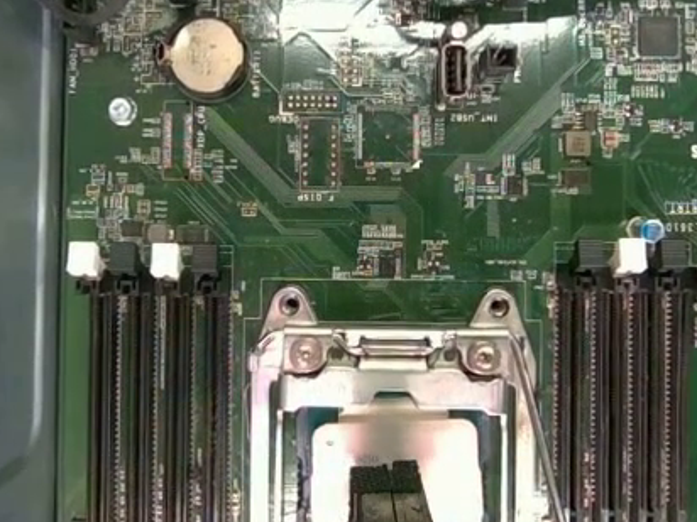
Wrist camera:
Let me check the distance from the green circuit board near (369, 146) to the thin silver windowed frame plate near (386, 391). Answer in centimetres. 6.5
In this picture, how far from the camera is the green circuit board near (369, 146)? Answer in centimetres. 18.1
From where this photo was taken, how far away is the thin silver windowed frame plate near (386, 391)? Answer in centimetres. 17.7
